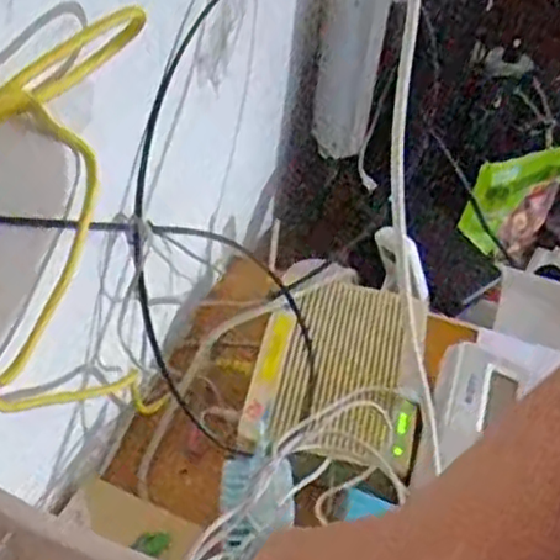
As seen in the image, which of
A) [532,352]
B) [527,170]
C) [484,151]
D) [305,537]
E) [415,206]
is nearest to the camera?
[305,537]

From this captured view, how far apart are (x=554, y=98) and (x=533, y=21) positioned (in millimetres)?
179

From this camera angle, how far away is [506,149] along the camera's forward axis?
139.1 centimetres

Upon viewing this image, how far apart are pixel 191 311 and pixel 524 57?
0.953 meters

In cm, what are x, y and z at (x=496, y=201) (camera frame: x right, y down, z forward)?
(27.9, -10.0, 107.6)

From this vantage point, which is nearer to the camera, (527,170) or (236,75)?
(236,75)

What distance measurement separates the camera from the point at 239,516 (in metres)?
0.515

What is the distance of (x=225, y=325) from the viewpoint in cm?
69.7

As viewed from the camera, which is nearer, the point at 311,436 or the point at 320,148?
the point at 311,436

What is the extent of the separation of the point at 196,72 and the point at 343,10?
10.13 inches

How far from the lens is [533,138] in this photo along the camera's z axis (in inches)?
53.67

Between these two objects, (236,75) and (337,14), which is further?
(337,14)

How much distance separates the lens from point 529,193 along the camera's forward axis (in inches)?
42.53

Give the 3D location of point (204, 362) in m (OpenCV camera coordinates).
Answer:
(-0.062, 0.068, 0.679)

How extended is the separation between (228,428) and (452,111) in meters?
0.938

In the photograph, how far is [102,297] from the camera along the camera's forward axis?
1.687ft

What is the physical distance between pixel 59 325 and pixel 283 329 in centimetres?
20.5

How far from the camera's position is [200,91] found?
576 mm

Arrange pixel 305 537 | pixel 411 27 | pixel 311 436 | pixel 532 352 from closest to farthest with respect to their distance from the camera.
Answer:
pixel 305 537 → pixel 411 27 → pixel 311 436 → pixel 532 352

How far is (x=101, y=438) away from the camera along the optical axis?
595 mm

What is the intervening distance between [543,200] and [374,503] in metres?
0.657

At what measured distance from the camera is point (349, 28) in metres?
0.777

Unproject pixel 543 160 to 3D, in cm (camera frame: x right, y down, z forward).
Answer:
(32.9, -14.8, 104.6)
